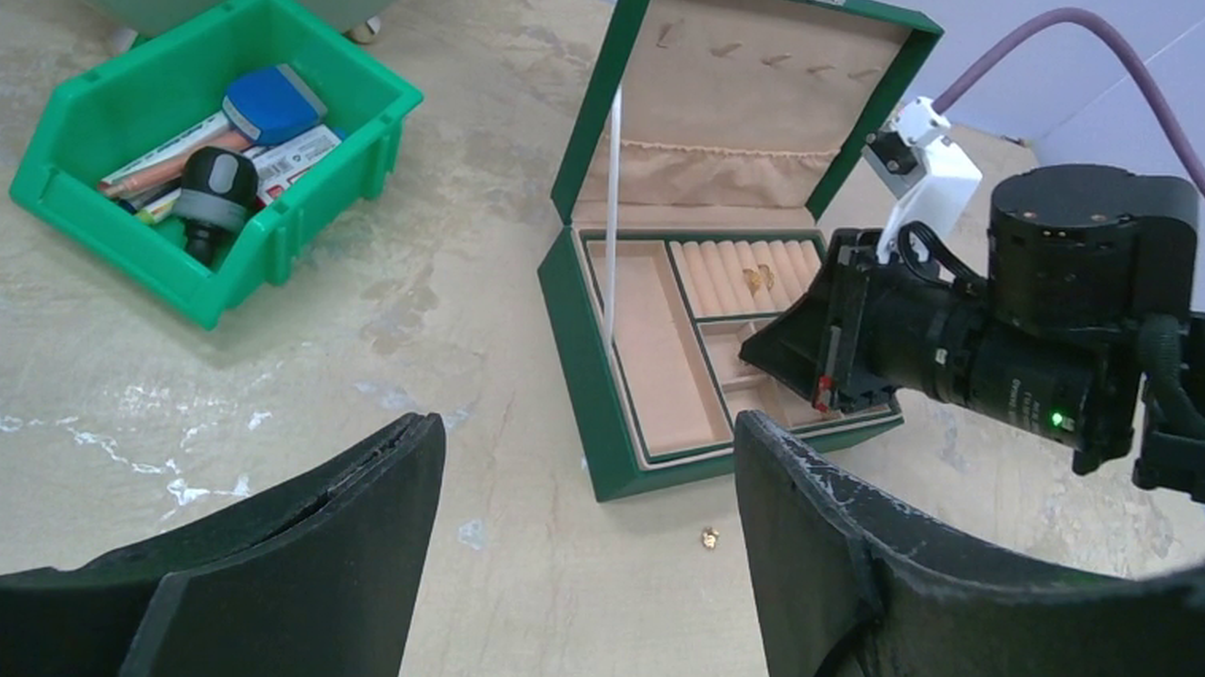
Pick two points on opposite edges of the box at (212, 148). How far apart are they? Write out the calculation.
True size ~ 18.7 cm
Endpoints: (125, 272), (309, 12)
Size in pixels = sqrt((309 - 125)**2 + (272 - 12)**2) = 319 px
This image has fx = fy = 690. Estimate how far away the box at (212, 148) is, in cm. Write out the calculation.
Depth = focal length * true size / size in pixels = 690 * 18.7 / 319 = 40.4 cm
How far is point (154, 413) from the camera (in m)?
0.351
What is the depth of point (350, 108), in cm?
44.4
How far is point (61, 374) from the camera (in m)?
0.342
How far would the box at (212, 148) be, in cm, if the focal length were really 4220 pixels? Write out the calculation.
Depth = focal length * true size / size in pixels = 4220 * 18.7 / 319 = 247.4 cm
